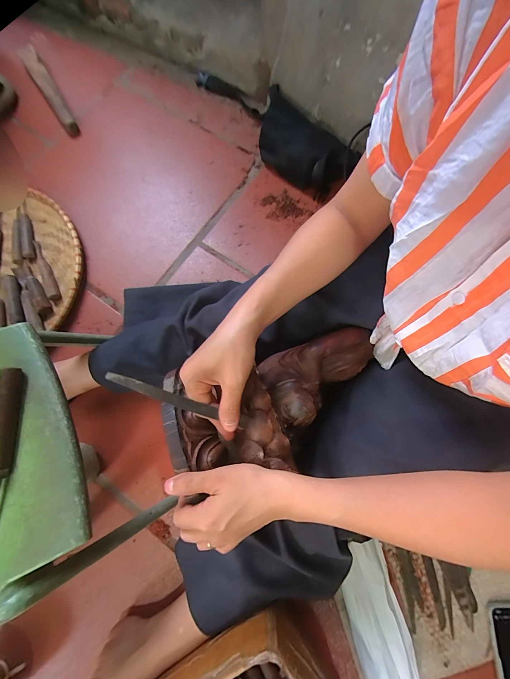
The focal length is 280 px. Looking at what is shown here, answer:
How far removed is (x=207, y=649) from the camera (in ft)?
1.293

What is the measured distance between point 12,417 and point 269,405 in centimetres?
27.6

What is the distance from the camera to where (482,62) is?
0.168m

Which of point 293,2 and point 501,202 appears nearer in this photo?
point 501,202

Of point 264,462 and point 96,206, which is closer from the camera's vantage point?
point 264,462

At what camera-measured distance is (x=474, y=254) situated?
9.08 inches

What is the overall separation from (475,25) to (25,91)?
960 mm

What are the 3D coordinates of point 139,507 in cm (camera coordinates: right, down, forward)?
(-21.0, 30.7, 51.1)

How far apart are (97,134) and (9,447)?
30.08 inches

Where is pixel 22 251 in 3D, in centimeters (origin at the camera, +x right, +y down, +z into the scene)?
(-50.7, -19.1, 61.0)

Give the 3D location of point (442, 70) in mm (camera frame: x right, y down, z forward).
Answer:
(124, -178, 186)

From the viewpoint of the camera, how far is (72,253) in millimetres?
619

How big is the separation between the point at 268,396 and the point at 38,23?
1.073 meters

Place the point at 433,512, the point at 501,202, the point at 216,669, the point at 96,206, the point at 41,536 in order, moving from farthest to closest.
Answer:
1. the point at 96,206
2. the point at 216,669
3. the point at 41,536
4. the point at 433,512
5. the point at 501,202

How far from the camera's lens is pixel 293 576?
396 mm

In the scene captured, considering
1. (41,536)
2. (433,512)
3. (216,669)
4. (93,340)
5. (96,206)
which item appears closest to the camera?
(433,512)

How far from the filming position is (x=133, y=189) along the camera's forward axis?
0.666m

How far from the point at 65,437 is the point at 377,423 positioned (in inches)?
14.94

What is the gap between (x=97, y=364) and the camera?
51.1cm

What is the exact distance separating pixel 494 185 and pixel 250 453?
306mm

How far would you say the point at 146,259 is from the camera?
637 millimetres

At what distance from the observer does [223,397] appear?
0.281 m

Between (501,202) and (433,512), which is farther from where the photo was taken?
(433,512)
